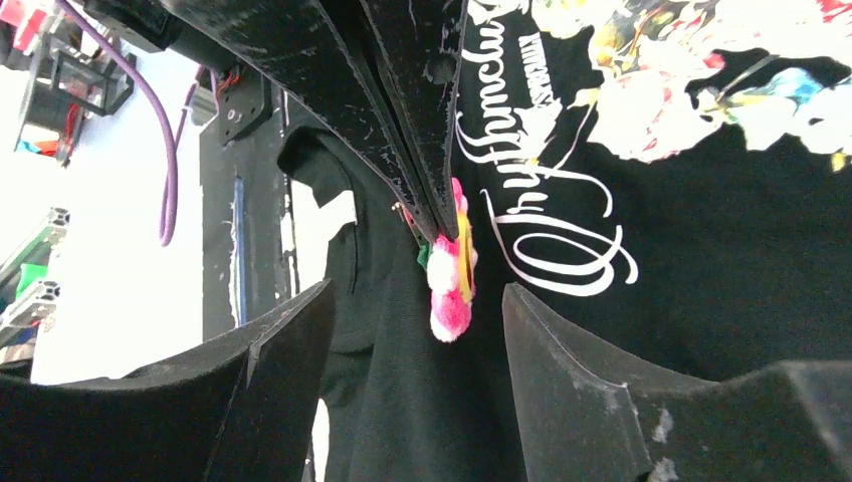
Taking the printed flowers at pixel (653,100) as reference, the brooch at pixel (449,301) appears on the left side in the photo.
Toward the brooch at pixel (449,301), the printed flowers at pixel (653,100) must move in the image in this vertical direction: down.
